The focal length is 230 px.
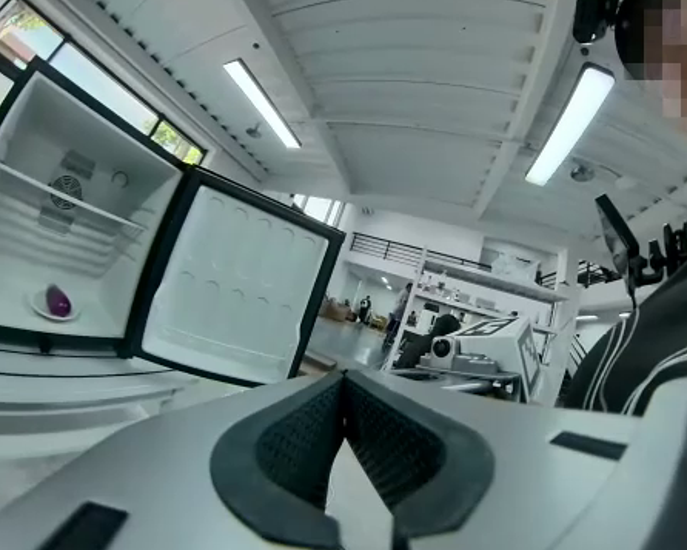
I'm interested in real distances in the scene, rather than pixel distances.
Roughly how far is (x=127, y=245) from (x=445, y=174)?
10.233 feet

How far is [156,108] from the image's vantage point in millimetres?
2175

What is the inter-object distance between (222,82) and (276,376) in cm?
319.6

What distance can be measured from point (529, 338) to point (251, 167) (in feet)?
14.815

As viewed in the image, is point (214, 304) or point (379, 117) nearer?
point (214, 304)

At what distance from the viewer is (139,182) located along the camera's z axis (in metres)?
0.469

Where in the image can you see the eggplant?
[59,304]

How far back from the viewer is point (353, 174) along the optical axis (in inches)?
134.68

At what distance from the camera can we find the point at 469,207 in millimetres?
3126

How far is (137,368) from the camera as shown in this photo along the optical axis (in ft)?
1.365

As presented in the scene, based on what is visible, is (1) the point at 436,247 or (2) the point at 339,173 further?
(1) the point at 436,247

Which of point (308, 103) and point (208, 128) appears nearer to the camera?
point (308, 103)

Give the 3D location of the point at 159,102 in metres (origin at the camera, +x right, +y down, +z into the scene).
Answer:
(-2.396, -2.209, 2.066)

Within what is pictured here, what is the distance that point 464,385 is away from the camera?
0.156 metres

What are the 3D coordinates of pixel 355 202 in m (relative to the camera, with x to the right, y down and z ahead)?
(0.191, -1.179, 3.666)

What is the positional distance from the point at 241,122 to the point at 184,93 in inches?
36.24

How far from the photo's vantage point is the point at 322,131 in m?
2.443

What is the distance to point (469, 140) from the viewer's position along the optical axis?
1.981m
